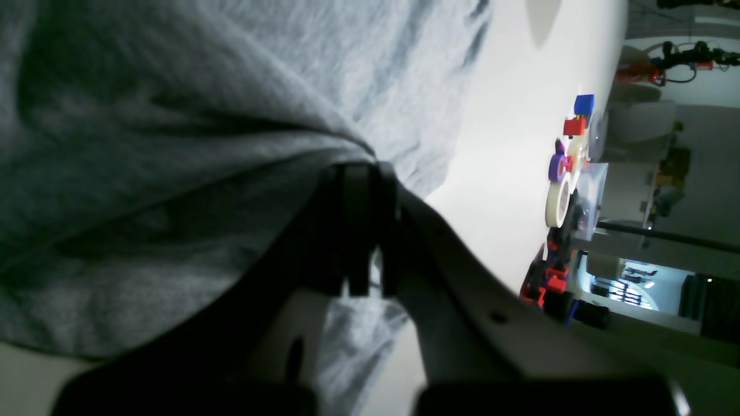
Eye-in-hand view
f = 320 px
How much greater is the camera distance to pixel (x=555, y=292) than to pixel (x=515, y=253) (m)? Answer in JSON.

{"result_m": 0.140}

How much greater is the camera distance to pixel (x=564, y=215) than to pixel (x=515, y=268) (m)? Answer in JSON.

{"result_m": 0.156}

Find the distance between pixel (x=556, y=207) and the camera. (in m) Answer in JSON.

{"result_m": 0.623}

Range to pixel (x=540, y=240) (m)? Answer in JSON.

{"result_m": 0.630}

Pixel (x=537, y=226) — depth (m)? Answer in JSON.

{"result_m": 0.599}

